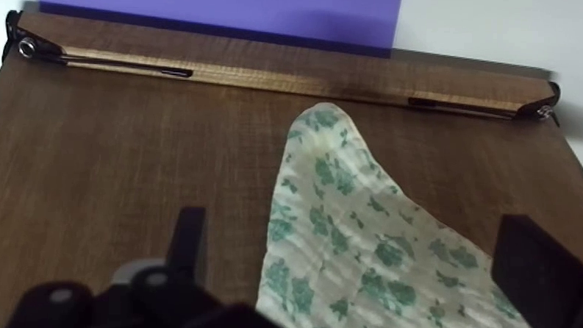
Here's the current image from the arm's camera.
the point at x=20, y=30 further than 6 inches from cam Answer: Yes.
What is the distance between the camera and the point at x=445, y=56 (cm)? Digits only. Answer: 43.2
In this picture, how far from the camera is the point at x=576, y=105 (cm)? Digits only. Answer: 47.0
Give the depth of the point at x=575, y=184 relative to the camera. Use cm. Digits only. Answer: 37.5
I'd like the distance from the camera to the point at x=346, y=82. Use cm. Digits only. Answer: 37.8
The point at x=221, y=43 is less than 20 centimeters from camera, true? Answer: No.
